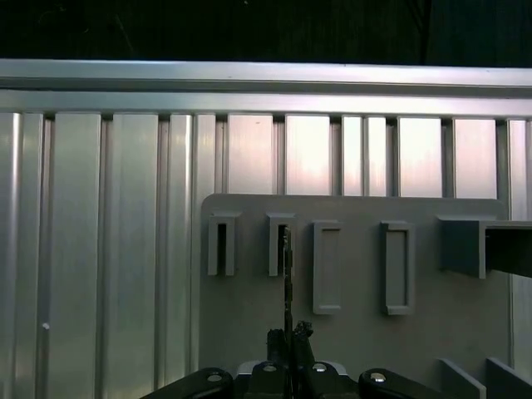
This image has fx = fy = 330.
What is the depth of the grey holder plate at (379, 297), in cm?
22.5
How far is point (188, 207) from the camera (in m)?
0.22
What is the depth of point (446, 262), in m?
0.21
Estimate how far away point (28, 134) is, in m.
0.22
